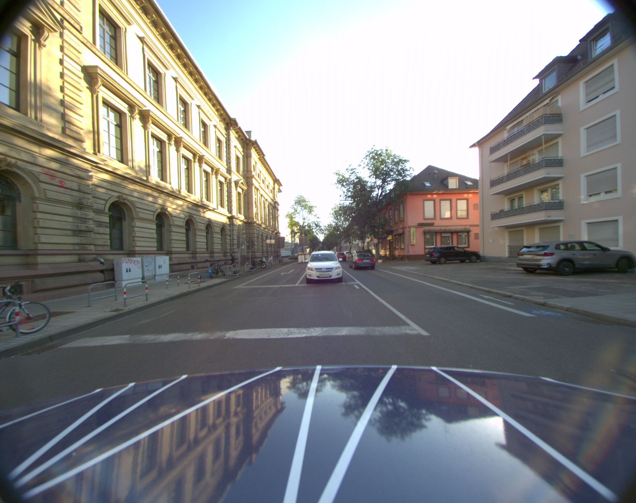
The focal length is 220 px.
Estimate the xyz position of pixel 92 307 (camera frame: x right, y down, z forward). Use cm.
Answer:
(-747, 175, 734)

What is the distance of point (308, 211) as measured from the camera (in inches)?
1947

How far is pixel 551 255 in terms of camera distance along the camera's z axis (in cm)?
1035

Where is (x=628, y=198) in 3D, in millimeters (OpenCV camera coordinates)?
(15171, -2739, 10968)

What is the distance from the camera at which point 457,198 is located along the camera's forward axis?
27.0 metres

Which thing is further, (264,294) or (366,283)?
(366,283)

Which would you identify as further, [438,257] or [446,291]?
[438,257]

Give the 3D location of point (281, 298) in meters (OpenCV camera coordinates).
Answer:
(-1.47, 1.70, 8.65)

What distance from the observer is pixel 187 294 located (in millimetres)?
9443

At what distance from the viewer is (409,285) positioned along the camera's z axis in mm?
10821

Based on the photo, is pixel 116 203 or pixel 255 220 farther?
pixel 255 220

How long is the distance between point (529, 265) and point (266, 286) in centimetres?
1317

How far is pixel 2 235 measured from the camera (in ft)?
24.7

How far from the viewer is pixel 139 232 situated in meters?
12.5

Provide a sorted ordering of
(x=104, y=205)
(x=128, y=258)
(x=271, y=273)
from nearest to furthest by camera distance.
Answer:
(x=104, y=205) → (x=128, y=258) → (x=271, y=273)

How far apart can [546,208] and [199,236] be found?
80.5 ft

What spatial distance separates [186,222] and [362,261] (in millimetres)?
13816

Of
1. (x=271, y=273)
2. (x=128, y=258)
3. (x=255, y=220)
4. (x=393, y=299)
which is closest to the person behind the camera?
(x=393, y=299)

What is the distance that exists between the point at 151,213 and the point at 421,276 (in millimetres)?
17004

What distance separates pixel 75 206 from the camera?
889cm

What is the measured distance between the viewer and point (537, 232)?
15628 millimetres

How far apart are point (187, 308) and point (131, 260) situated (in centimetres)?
637

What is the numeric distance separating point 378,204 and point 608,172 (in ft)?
52.2
